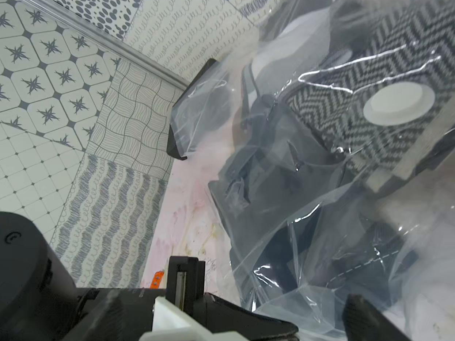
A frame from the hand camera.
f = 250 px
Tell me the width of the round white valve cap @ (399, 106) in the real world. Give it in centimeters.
4.2 centimeters
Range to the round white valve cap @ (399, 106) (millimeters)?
234 millimeters
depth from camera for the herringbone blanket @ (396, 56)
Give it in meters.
0.252 meters
